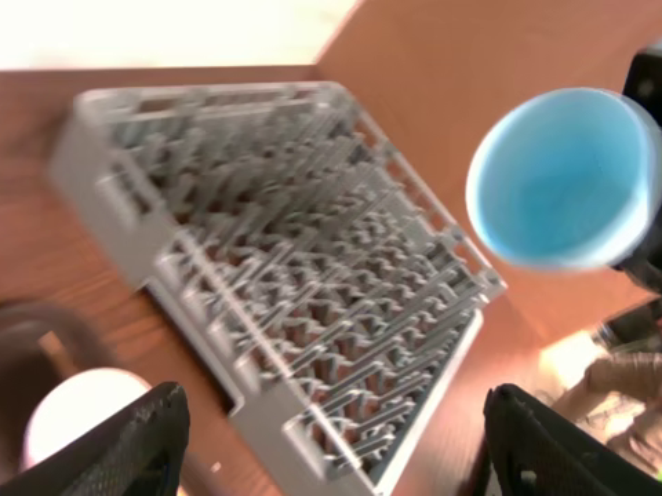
1. Depth comparison between the spot at pixel x=175, y=294 and the spot at pixel x=98, y=35: which is farther?
The spot at pixel x=98, y=35.
2. depth of the spot at pixel x=462, y=375
701 mm.
3. What depth does the camera see the spot at pixel x=240, y=131 at?
624 mm.
4. So is the spot at pixel x=573, y=438 further from the camera than 100 mm, would you say?
No.
5. From the camera's point of view, is the spot at pixel x=4, y=57 or the spot at pixel x=465, y=119 farther away?
The spot at pixel x=465, y=119.
6. The spot at pixel x=465, y=119 from the spot at pixel x=573, y=438, distance?
885 mm.
